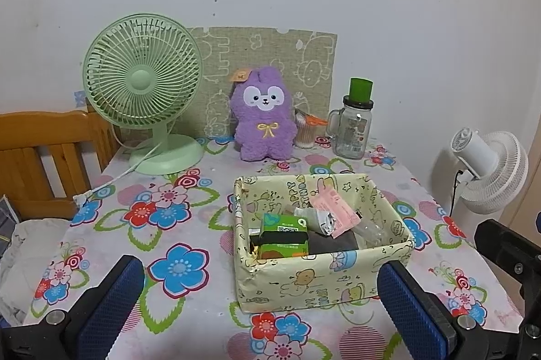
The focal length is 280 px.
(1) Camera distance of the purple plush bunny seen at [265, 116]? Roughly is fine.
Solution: Its depth is about 60cm.
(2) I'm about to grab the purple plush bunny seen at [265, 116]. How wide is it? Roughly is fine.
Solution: Looks like 13cm.
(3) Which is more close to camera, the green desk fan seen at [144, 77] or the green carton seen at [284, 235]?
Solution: The nearer one is the green carton.
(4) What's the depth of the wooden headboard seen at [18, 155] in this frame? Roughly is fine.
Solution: I'd estimate 64cm.
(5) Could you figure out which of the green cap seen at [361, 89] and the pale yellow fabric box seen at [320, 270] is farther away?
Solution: Probably the green cap.
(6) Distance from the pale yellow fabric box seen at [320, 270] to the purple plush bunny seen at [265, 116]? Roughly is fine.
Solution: About 41cm.
